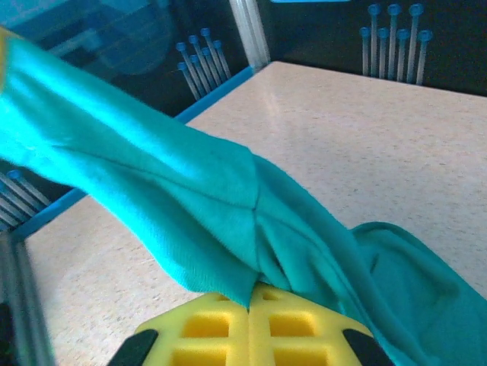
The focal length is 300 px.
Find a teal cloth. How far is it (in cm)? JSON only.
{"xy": [224, 220], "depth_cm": 7.7}
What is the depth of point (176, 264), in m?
0.073
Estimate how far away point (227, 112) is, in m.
0.674
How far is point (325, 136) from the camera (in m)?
0.515
